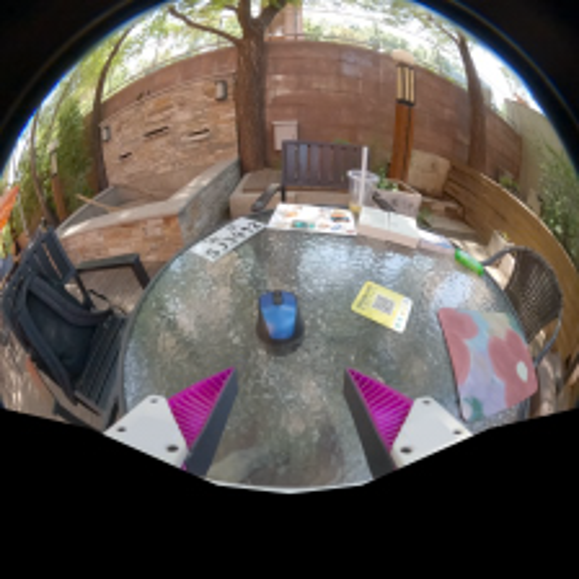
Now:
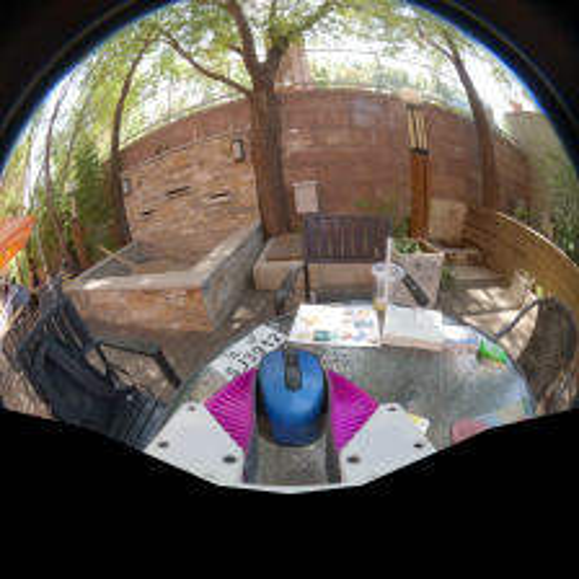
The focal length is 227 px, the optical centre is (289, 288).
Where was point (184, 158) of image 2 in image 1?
[166, 101]
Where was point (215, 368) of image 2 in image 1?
[195, 251]
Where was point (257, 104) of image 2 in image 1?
[244, 50]
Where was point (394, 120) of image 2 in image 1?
[383, 74]
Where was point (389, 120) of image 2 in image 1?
[378, 74]
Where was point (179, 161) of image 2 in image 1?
[160, 104]
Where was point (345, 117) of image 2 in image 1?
[333, 66]
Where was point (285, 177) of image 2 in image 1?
[266, 116]
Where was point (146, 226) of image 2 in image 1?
[123, 169]
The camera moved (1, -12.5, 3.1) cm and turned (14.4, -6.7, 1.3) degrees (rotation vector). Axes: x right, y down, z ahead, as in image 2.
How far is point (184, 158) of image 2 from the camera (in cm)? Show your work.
Same point in image 1: (166, 101)
Lens distortion: too large to triangulate
Estimated depth ~ 272.2 cm
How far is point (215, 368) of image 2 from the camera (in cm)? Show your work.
Same point in image 1: (195, 251)
Lens distortion: too large to triangulate
Estimated depth ~ 44.3 cm
